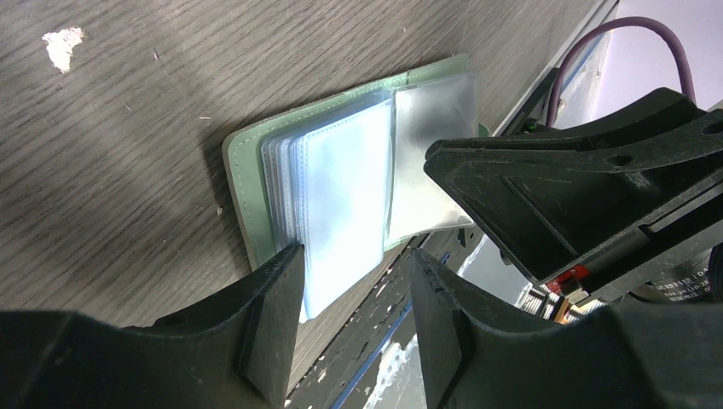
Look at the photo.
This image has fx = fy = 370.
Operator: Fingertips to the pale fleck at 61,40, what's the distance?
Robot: Roughly 10.9cm.
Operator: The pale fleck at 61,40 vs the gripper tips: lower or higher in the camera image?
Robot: Higher.
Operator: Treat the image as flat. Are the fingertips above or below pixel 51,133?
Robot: Below.
